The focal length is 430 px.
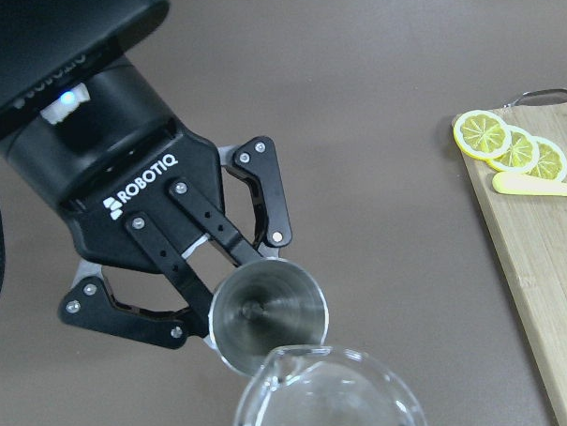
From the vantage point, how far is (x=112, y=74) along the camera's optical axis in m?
0.161

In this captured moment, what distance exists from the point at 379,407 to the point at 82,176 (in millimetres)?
127

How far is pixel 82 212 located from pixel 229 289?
0.068 metres

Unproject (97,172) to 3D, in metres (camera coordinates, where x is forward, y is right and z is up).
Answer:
(0.162, -0.069, 0.015)

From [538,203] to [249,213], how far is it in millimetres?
294

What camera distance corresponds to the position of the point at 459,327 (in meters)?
0.412

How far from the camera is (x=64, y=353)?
379 mm

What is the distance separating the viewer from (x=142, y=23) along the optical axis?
12.4cm

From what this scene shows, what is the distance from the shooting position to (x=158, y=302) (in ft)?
1.309

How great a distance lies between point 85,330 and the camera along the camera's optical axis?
386 mm

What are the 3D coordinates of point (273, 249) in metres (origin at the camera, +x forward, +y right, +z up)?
(0.200, -0.005, -0.017)

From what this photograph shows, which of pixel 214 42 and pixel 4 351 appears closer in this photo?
pixel 4 351

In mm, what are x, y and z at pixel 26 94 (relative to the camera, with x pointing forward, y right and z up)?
(116, -69, 32)

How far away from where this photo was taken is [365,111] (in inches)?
19.01

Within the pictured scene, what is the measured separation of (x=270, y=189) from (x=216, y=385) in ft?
0.818

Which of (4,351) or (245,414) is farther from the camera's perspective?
(4,351)

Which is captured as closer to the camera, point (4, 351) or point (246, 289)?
point (246, 289)

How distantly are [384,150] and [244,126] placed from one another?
6.06 inches

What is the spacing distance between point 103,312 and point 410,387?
1.018ft

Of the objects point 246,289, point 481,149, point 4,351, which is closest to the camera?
point 246,289

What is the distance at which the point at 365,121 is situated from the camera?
1.569 ft

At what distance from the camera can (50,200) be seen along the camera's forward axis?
16.5 centimetres

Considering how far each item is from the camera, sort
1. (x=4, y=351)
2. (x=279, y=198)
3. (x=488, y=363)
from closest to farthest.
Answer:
1. (x=279, y=198)
2. (x=4, y=351)
3. (x=488, y=363)
